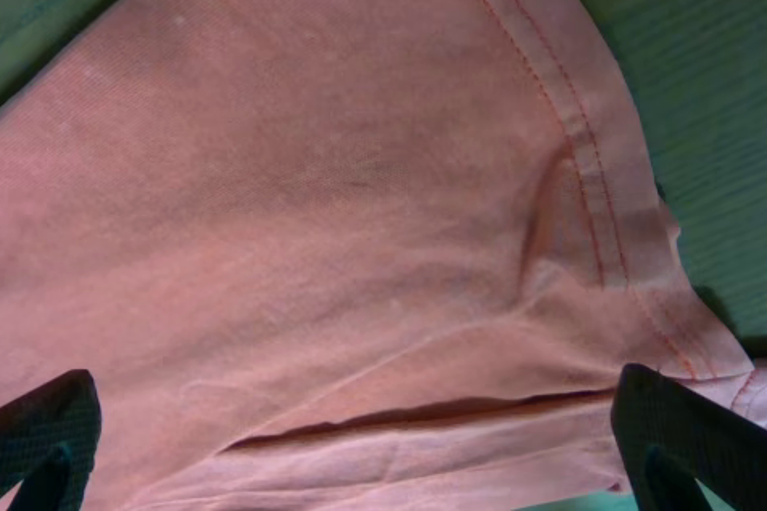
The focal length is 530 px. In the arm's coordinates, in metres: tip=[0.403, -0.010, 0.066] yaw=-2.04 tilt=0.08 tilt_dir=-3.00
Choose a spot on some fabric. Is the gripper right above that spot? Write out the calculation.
Fabric: at (303, 215)
Going straight down, the gripper lands at: (340, 212)
Offset right in the picture ≈ -0.012 m
Offset up in the picture ≈ -0.001 m
Picture right, in the arm's axes = (cos(yaw), sin(yaw)) = (cos(-2.04), sin(-2.04)) = (-0.452, -0.892)
Picture up, in the arm's axes = (-sin(yaw), cos(yaw)) = (0.892, -0.452)
Move = offset right × picture right + offset up × picture up = -0.012 × (-0.452, -0.892) + (-0.001) × (0.892, -0.452) = (0.005, 0.011) m
Target = tip + move = (0.403, -0.010) + (0.005, 0.011) = (0.408, 0.001) m
Length of the move = √(0.005² + 0.011²) = 0.012 m
Lined up (within 0.02 m)? 0.012 < 0.02, so yes
